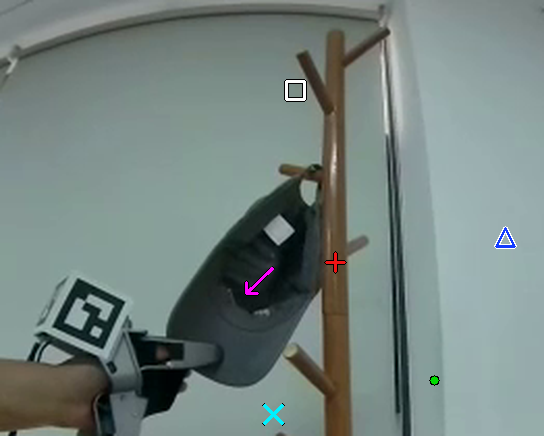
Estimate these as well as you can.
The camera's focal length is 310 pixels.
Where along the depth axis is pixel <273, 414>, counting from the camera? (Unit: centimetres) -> 73.4 cm
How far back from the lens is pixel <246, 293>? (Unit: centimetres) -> 40.8 cm
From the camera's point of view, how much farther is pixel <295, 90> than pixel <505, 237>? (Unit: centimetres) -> 48.8 cm
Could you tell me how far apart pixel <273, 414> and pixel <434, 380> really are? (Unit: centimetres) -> 44.1 cm
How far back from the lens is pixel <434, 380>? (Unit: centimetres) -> 54.0 cm
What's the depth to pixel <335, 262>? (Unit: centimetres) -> 36.8 cm
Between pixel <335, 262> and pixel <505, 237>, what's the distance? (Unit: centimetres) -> 53.2 cm
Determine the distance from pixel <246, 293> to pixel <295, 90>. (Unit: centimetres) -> 87.8 cm
